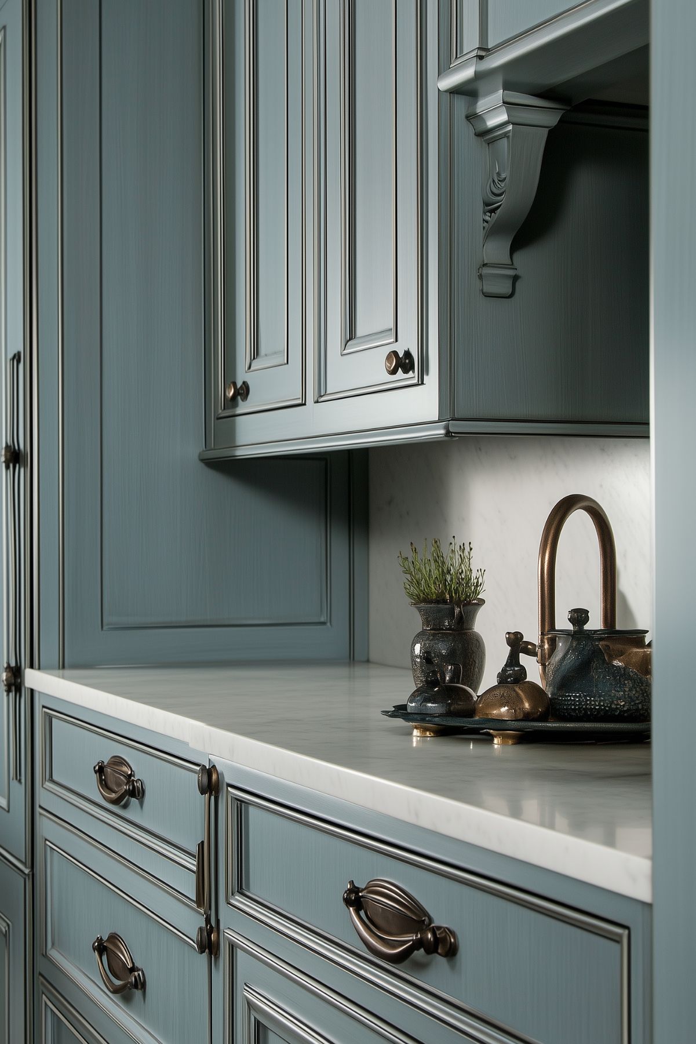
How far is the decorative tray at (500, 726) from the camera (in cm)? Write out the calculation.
Opposite edges: (388, 717), (649, 736)
Real span ≈ 29.2 cm
Apparent span = sqrt((649 - 388)^2 + (736 - 717)^2) = 262 px
Focal length ≈ 1180 px
Depth = focal length * real span / apparent span = 1180 * 29.2 / 262 = 131.5 cm
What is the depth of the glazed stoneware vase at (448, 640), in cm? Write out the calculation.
Opposite edges: (476, 601), (476, 693)
Real span ≈ 12.7 cm
Apparent span = 693 - 601 = 92 px
Depth = focal length * real span / apparent span = 1180 * 12.7 / 92 = 162.9 cm
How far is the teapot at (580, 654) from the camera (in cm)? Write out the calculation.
Opposite edges: (587, 496), (582, 722)
Real span ≈ 25.6 cm
Apparent span = sqrt((587 - 582)^2 + (722 - 496)^2) = 226 px
Depth = focal length * real span / apparent span = 1180 * 25.6 / 226 = 133.7 cm
